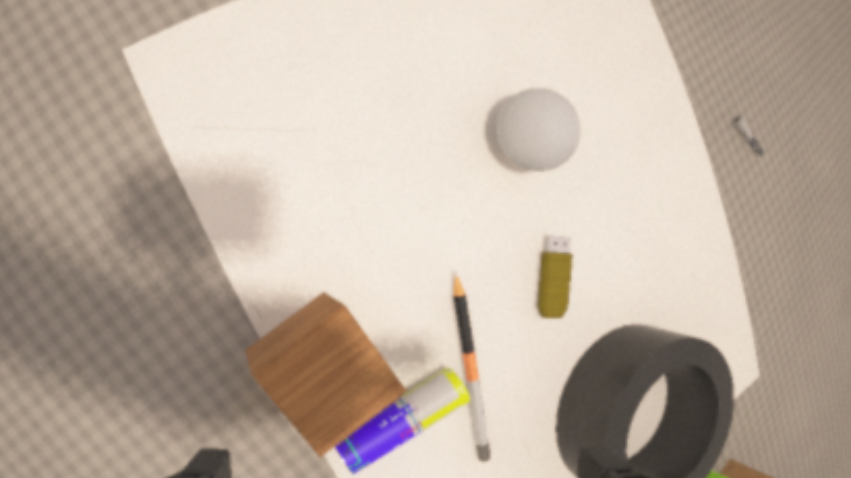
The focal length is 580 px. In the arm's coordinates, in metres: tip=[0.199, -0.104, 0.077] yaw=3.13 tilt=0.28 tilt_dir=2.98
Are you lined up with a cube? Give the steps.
Cube: at (324, 373)
Spot straight below the gripper: (334, 380)
Offset right in the image ≈ -0.005 m
Offset up in the image ≈ 0.003 m
Image right, in the arm's axes = (cos(yaw), sin(yaw)) = (cos(3.13), sin(3.13)) = (-1.000, 0.012)
Image up, in the arm's axes = (-sin(yaw), cos(yaw)) = (-0.012, -1.000)
Move = offset right × image right + offset up × image up = -0.005 × (-1.000, 0.012) + 0.003 × (-0.012, -1.000) = (0.005, -0.003) m
New position = tip + move = (0.199, -0.104) + (0.005, -0.003) = (0.204, -0.107) m
Distance to move = √(0.005² + (-0.003)²) = 0.006 m
Lined up (within 0.02 m)? 0.006 < 0.02, so yes
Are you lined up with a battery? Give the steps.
Battery: at (404, 421)
Spot straight below the gripper: (334, 380)
Offset right in the image ≈ 0.039 m
Offset up in the image ≈ -0.031 m
Image right, in the arm's axes = (cos(yaw), sin(yaw)) = (cos(3.13), sin(3.13)) = (-1.000, 0.012)
Image up, in the arm's axes = (-sin(yaw), cos(yaw)) = (-0.012, -1.000)
Move = offset right × image right + offset up × image up = 0.039 × (-1.000, 0.012) + (-0.031) × (-0.012, -1.000) = (-0.039, 0.031) m
New position = tip + move = (0.199, -0.104) + (-0.039, 0.031) = (0.160, -0.073) m
Distance to move = √((-0.039)² + 0.031²) = 0.050 m
Lined up (within 0.02 m)? 0.050 ≥ 0.02, so no
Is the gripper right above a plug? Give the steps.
Plug: at (555, 278)
Spot straight below the gripper: (334, 380)
Offset right in the image ≈ 0.128 m
Offset up in the image ≈ 0.036 m
Image right, in the arm's axes = (cos(yaw), sin(yaw)) = (cos(3.13), sin(3.13)) = (-1.000, 0.012)
Image up, in the arm's axes = (-sin(yaw), cos(yaw)) = (-0.012, -1.000)
Move = offset right × image right + offset up × image up = 0.128 × (-1.000, 0.012) + 0.036 × (-0.012, -1.000) = (-0.128, -0.034) m
New position = tip + move = (0.199, -0.104) + (-0.128, -0.034) = (0.071, -0.138) m
Distance to move = √((-0.128)² + (-0.034)²) = 0.132 m
Lined up (within 0.02 m)? 0.132 ≥ 0.02, so no
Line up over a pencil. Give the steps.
Pencil: at (471, 369)
Spot straight below the gripper: (334, 380)
Offset right in the image ≈ 0.080 m
Offset up in the image ≈ -0.011 m
Image right, in the arm's axes = (cos(yaw), sin(yaw)) = (cos(3.13), sin(3.13)) = (-1.000, 0.012)
Image up, in the arm's axes = (-sin(yaw), cos(yaw)) = (-0.012, -1.000)
Move = offset right × image right + offset up × image up = 0.080 × (-1.000, 0.012) + (-0.011) × (-0.012, -1.000) = (-0.080, 0.012) m
New position = tip + move = (0.199, -0.104) + (-0.080, 0.012) = (0.119, -0.092) m
Distance to move = √((-0.080)² + 0.012²) = 0.081 m
Lined up to begin with (within 0.02 m)? 0.081 ≥ 0.02, so no
